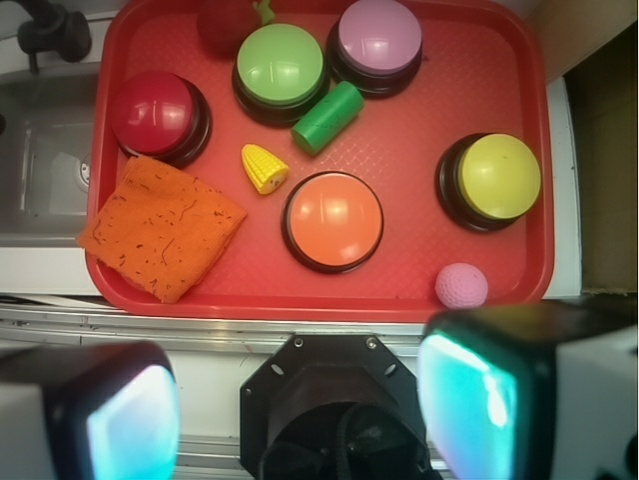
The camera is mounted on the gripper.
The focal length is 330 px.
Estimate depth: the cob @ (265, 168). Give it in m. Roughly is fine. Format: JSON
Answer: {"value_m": 0.26}
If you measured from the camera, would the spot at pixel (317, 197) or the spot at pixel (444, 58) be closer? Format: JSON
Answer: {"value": "spot at pixel (317, 197)"}
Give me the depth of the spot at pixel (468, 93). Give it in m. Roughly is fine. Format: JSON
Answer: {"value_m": 0.29}
